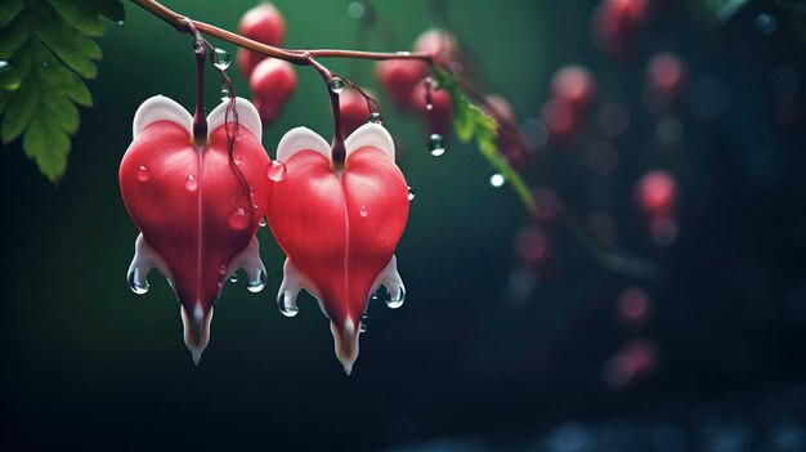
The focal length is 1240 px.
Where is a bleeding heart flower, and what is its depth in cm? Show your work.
Location: (196, 204)
Opposite edges: (180, 106), (196, 361)
Span in the image = sqrt((196 - 180)^2 + (361 - 106)^2) = 256 px
True span ≈ 2.7 cm
Depth = focal length * true span / span in the image = 1240 * 2.7 / 256 = 13.1 cm
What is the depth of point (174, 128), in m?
0.135
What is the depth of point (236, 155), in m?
0.133
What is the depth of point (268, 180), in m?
0.136
